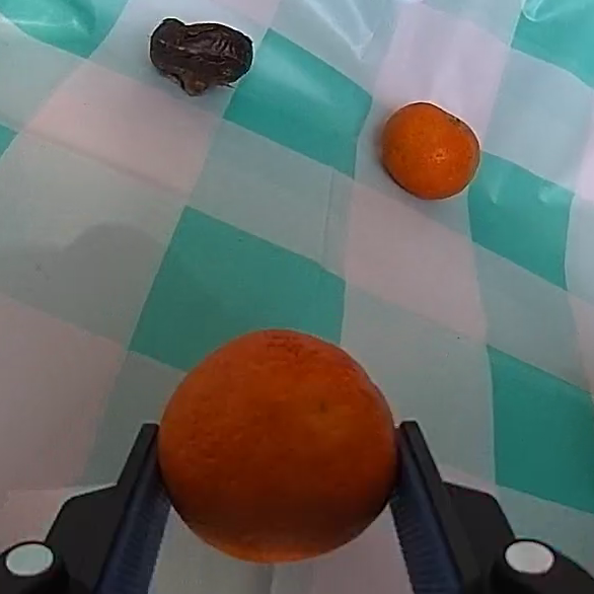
Query: Which side of the dark wrinkled fruit at (201, 55) is the small tangerine at (429, 151) not on, left or right?
Result: left
Query: Trimming the image upward from its lower edge, which of the dark wrinkled fruit at (201, 55) or the small tangerine at (429, 151) is the first to be trimmed off?
Result: the small tangerine
Query: Would the small tangerine at (429, 151) survive a crop that discards the left half of the image?
Result: yes
Query: If the robot must leave behind whichever item appears nearer the bottom of the photo, which of the small tangerine at (429, 151) or the dark wrinkled fruit at (201, 55) does it take?
Result: the dark wrinkled fruit
Query: If you counted objects on each side of the photo's vertical midline, which side's count, left or right, would include the dark wrinkled fruit at (201, 55)?
Result: left
